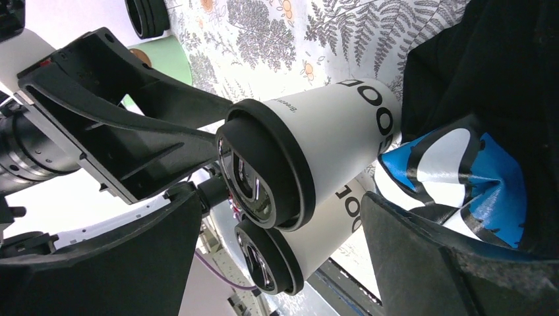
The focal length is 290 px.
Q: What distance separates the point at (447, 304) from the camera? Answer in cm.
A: 7.0 cm
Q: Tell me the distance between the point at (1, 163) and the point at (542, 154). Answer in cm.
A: 31.7 cm
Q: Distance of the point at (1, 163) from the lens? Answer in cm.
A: 20.0 cm
